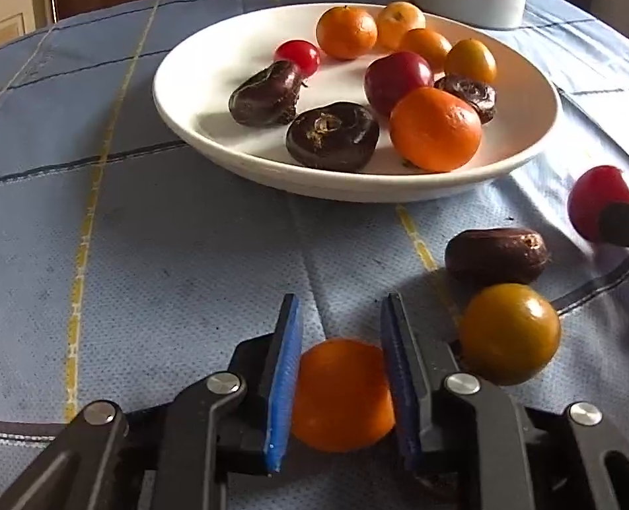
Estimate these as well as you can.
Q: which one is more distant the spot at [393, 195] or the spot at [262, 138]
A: The spot at [262, 138].
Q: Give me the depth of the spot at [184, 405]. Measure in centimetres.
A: 7.4 cm.
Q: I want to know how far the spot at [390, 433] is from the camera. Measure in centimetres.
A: 12.7 cm.
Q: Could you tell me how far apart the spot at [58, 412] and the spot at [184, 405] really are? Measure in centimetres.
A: 9.7 cm.
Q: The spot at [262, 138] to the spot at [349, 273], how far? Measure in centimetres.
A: 9.4 cm.
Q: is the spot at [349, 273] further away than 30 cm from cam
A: No.
